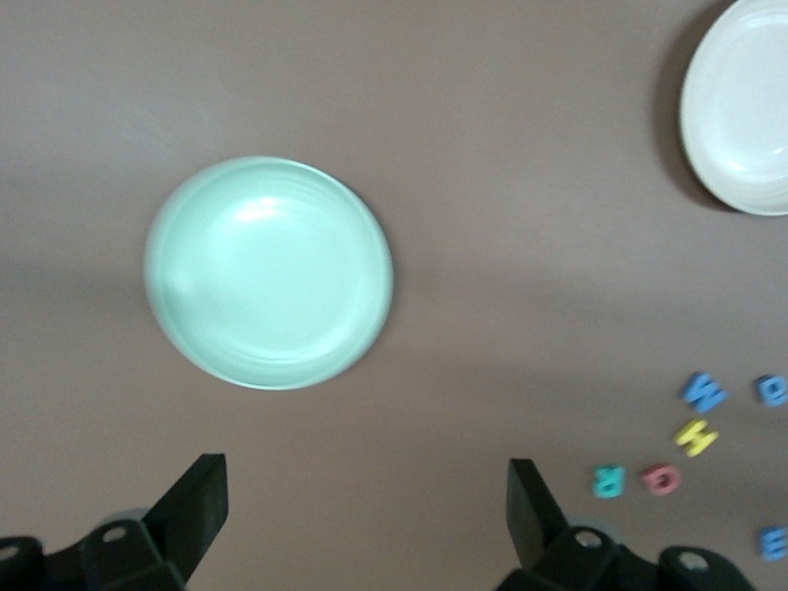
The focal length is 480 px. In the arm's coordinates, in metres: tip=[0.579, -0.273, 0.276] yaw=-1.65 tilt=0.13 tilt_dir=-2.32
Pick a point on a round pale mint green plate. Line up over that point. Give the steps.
Round pale mint green plate: at (269, 259)
Going straight down, the gripper lands at: (356, 321)
Offset right in the image ≈ -0.075 m
Offset up in the image ≈ 0.056 m
Image right, in the arm's axes = (cos(yaw), sin(yaw)) = (cos(-1.65), sin(-1.65)) = (-0.079, -0.997)
Image up, in the arm's axes = (-sin(yaw), cos(yaw)) = (0.997, -0.079)
Move = offset right × image right + offset up × image up = -0.075 × (-0.079, -0.997) + 0.056 × (0.997, -0.079) = (0.062, 0.070) m
Target = tip + move = (0.579, -0.273) + (0.062, 0.070) = (0.641, -0.203) m
Distance to move = √(0.062² + 0.070²) = 0.094 m
Lined up already (within 0.02 m)? 0.094 ≥ 0.02, so no
